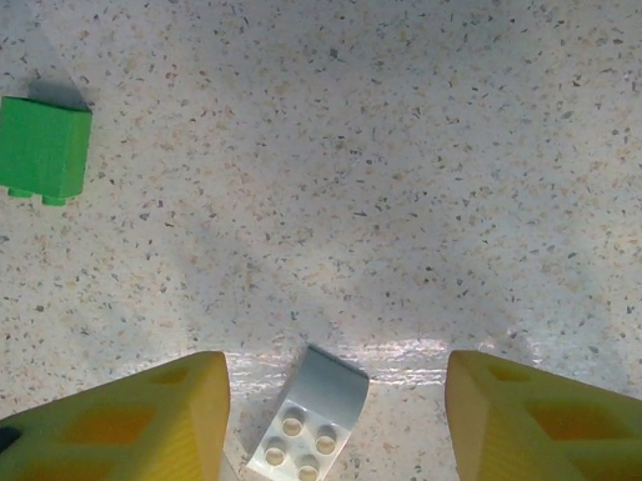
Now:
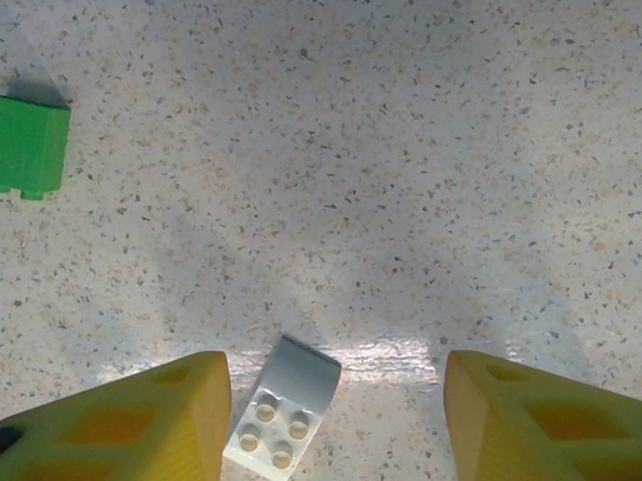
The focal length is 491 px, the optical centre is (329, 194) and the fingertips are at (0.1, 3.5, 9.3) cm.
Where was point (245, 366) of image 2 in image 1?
[270, 377]
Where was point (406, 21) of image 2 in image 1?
[442, 20]
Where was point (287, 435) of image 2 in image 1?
[314, 449]
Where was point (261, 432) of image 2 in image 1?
[287, 446]
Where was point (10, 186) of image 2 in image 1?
[32, 191]
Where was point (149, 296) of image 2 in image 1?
[172, 304]
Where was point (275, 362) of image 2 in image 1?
[301, 374]
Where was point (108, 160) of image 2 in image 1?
[130, 164]
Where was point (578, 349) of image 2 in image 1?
[619, 365]
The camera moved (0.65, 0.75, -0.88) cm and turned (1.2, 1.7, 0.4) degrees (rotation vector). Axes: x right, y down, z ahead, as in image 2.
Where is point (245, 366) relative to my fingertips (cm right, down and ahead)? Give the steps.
In image 1: (270, 377)
Lens distortion: small
Without the rotation = (270, 377) rotated by (-1.2, -1.7, -0.4) degrees = (256, 390)
Disparity in y = 390 - 366 = 24 px
Pixels from centre = 390 - 194 = 196 px
Depth = (focal length * move down - pixels from centre * move ahead) / disparity = (491 * 0.75 - 196 * (-0.88)) / 24 = (368.25 - (-172.48)) / 24 = 540.73 / 24 = 22.5 cm
Right of the camera = (x - centre x) * depth / focal length = (245 - 329) * 22.5 / 491 = -3.8 cm
Down from the camera = (y - centre y) * depth / focal length = (366 - 194) * 22.5 / 491 = 7.9 cm
From the fingertips = (right, down, depth) - fingertips = (-3.8, 7.9, 22.5) - (0.1, 3.5, 9.3) = (-3.9, 4.4, 13.2) cm
If I closed now, would that point be between the fingertips? no
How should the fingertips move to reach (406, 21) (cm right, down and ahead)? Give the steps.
In image 1: (442, 20)
Lens distortion: small
Without the rotation = (442, 20) rotated by (-1.2, -1.7, -0.4) degrees = (425, 32)
Disparity in x = 425 - 406 = 19 px
Pixels from centre = 425 - 329 = 96 px
Depth = (focal length * move right - pixels from centre * move ahead) / disparity = (491 * 0.65 - 96 * (-0.88)) / 19 = (319.15 - (-84.48)) / 19 = 403.63 / 19 = 21.2 cm
Right of the camera = (x - centre x) * depth / focal length = (406 - 329) * 21.2 / 491 = 3.3 cm
Down from the camera = (y - centre y) * depth / focal length = (21 - 194) * 21.2 / 491 = -7.5 cm
From the fingertips = (right, down, depth) - fingertips = (3.3, -7.5, 21.2) - (0.1, 3.5, 9.3) = (3.2, -11.0, 11.9) cm
If I closed now, would that point be between the fingertips? no
